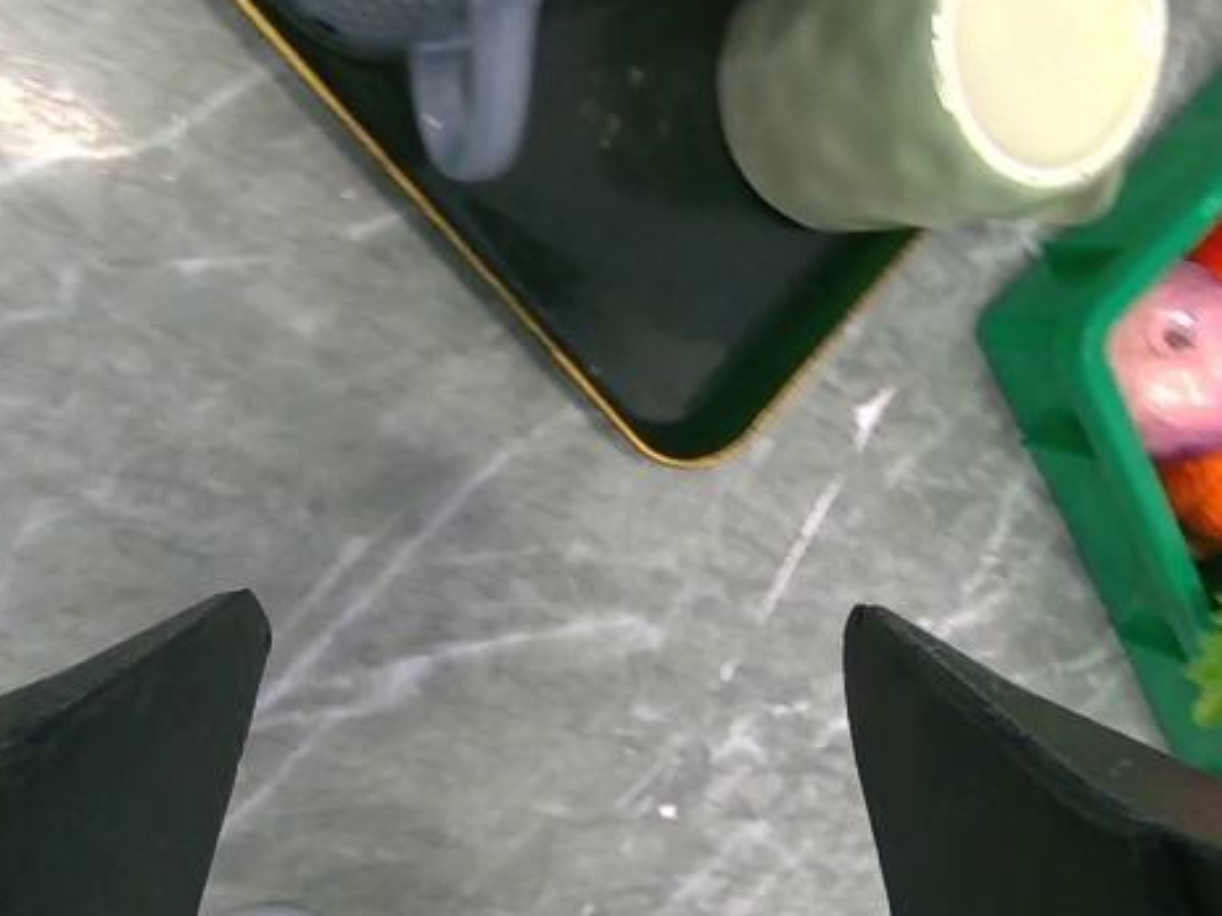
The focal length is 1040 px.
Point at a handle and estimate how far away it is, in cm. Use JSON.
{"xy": [473, 72], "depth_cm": 21.8}
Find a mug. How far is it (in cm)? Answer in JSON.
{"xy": [948, 64], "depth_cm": 23.5}
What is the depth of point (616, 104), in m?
0.298
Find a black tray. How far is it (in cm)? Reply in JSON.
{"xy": [684, 302], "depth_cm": 32.3}
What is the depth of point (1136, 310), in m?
0.363
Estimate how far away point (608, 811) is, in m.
0.364
